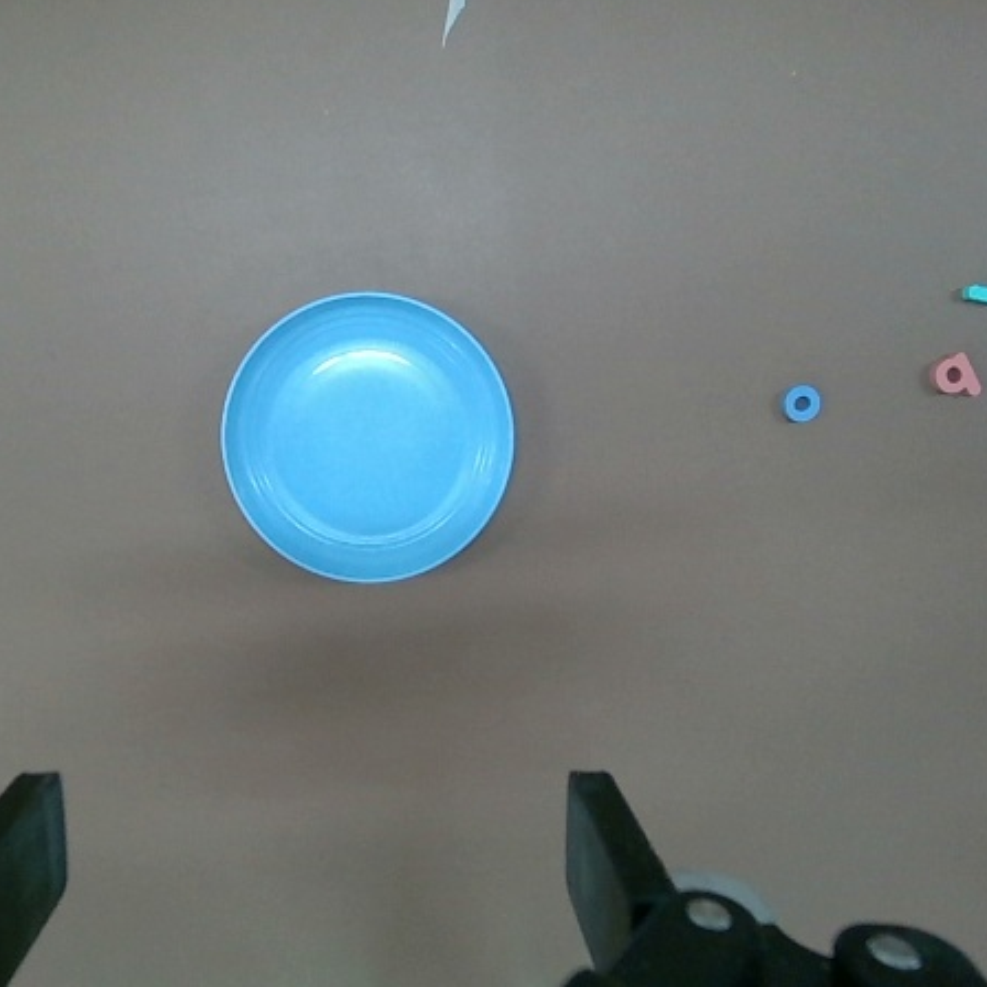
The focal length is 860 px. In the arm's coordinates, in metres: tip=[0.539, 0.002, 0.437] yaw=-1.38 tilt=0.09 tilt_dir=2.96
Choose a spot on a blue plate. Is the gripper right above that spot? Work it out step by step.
Blue plate: pixel (369, 415)
Spot straight below the gripper: (379, 448)
Error right in the picture ~ -0.007 m
Error up in the picture ~ 0.023 m
Picture right, in the arm's axes = (cos(yaw), sin(yaw)) = (cos(-1.38), sin(-1.38)) = (0.190, -0.982)
Picture up, in the arm's axes = (-sin(yaw), cos(yaw)) = (0.982, 0.190)
Move = error right * picture right + error up * picture up = -0.007 * (0.190, -0.982) + 0.023 * (0.982, 0.190) = (0.021, 0.011) m
Goal = tip + move = (0.539, 0.002) + (0.021, 0.011) = (0.560, 0.013) m
Length of the move = sqrt(0.021**2 + 0.011**2) = 0.024 m
Lined up (within 0.02 m)? 0.024 >= 0.02, so no
